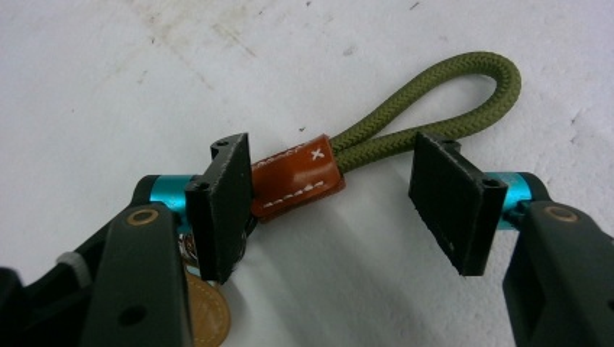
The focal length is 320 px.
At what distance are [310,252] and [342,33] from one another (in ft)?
0.288

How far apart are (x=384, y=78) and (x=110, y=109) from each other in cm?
12.0

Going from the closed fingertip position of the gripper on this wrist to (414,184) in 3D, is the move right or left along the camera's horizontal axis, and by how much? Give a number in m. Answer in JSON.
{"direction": "right", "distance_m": 0.023}

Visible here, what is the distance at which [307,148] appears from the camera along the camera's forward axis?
0.341ft

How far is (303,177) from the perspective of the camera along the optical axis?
0.333 ft

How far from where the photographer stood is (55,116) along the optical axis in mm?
147

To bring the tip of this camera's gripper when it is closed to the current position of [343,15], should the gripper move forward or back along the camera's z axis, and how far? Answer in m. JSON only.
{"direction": "forward", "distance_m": 0.019}

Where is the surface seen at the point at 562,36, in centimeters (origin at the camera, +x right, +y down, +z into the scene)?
(9.1, -4.8, 11.1)

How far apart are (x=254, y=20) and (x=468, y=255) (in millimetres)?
125

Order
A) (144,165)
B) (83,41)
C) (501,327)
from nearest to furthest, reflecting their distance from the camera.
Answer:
(501,327)
(144,165)
(83,41)

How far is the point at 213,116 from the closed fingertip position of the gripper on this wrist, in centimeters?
5.8

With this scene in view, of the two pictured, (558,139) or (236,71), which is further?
(236,71)

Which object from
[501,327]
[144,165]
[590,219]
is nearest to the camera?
[590,219]

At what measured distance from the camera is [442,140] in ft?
0.281

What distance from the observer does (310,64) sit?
0.419ft

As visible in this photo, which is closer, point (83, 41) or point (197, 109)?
point (197, 109)

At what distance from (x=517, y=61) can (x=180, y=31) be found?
0.141 m

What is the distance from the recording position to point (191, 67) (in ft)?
0.456

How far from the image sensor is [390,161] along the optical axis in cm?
11.1

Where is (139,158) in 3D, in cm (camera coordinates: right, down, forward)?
(-7.0, -0.6, 13.1)

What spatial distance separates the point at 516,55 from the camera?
0.112 metres

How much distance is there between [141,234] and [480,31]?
5.12 inches

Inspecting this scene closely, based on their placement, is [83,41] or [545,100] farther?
[83,41]

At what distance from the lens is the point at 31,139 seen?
146 millimetres

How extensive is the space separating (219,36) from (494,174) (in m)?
0.123

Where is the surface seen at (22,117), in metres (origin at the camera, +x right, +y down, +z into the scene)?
(-0.137, -0.027, 0.151)

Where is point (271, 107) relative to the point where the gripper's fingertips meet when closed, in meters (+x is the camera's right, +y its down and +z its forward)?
(-0.023, -0.033, 0.013)
